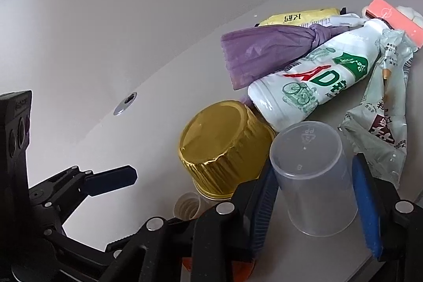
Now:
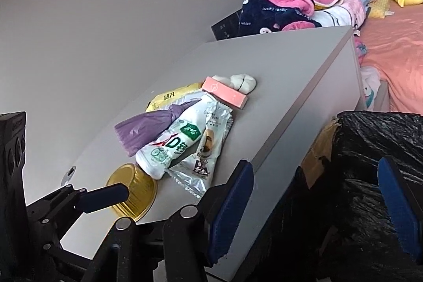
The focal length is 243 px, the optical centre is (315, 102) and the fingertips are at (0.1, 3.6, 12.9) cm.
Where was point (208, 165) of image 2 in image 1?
[393, 126]
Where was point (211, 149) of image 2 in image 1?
[390, 100]
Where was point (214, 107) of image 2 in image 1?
[399, 38]
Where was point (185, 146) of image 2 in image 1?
[344, 87]
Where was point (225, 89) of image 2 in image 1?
[401, 18]
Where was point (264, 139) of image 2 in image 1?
out of view
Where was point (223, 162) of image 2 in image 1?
[410, 124]
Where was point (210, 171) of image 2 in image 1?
[400, 137]
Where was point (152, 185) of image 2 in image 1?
[269, 143]
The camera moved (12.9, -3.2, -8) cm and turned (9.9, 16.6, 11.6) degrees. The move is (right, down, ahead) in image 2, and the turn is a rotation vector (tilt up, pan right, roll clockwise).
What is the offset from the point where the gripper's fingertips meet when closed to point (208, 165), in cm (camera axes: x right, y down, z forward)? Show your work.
In image 1: (393, 126)
Lens distortion: too large to triangulate
Depth ≈ 24.1 cm
Right of the camera ≈ -11.8 cm
Down from the camera ≈ 6.9 cm
Offset = (right, down, depth) - fingertips = (-11.8, 6.9, 24.1) - (0.1, 3.6, 12.9) = (-11.9, 3.3, 11.2) cm
Is that point where the fingertips would close? no
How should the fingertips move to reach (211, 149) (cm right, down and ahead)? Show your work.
In image 1: (390, 100)
Lens distortion: too large to triangulate
Depth ≈ 26.4 cm
Right of the camera ≈ -12.3 cm
Down from the camera ≈ 5.5 cm
Offset = (right, down, depth) - fingertips = (-12.3, 5.5, 26.4) - (0.1, 3.6, 12.9) = (-12.4, 1.9, 13.5) cm
Is that point where the fingertips would close? no
